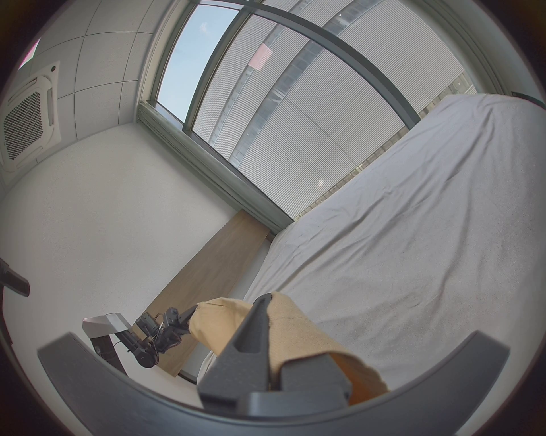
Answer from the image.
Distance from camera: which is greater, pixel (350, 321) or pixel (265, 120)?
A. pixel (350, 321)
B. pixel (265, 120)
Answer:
B
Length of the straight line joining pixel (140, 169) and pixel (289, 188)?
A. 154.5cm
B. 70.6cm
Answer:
A
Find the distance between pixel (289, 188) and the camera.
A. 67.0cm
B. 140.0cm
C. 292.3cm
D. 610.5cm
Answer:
B
